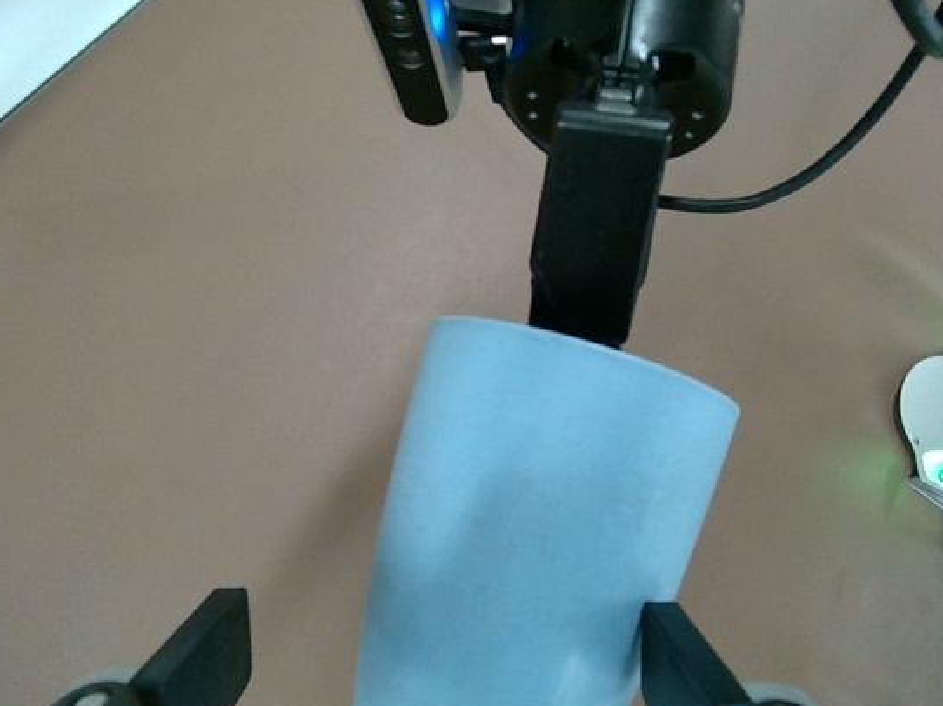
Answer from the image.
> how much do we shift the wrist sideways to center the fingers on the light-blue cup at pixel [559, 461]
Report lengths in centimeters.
Estimate: 2.5 centimeters right.
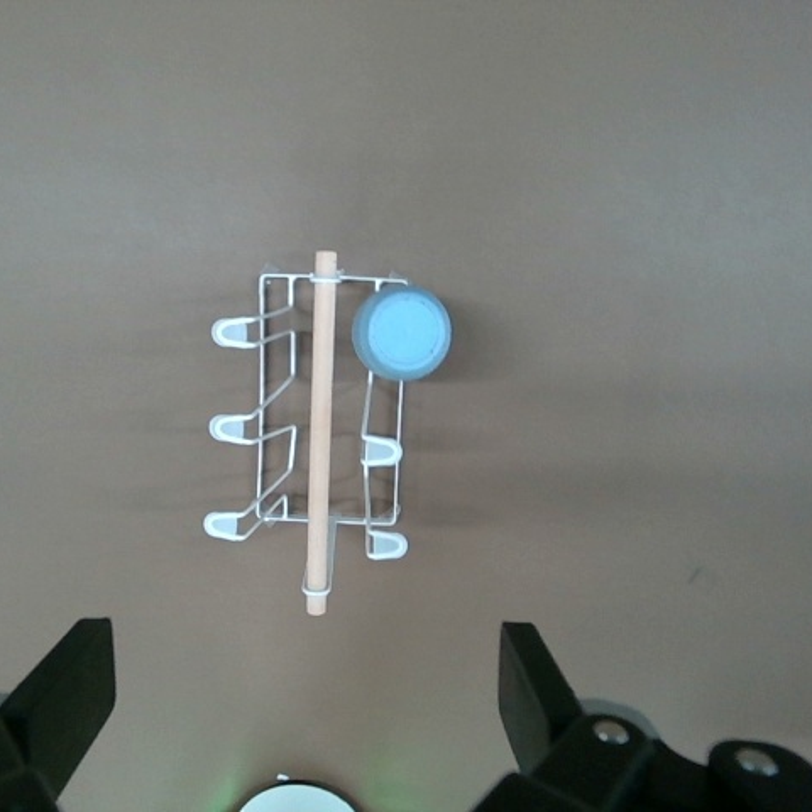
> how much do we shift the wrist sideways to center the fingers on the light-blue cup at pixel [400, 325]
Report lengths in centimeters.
Estimate: 4.5 centimeters right.
